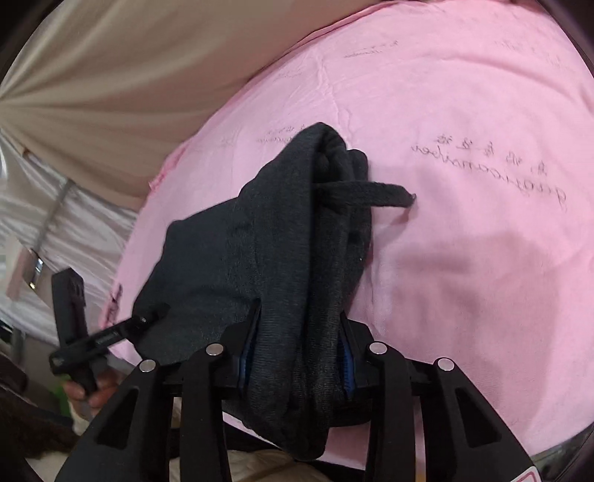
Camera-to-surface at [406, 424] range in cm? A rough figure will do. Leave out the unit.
4
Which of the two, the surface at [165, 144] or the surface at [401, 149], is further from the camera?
surface at [165, 144]
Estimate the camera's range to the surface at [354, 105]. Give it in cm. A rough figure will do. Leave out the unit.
20
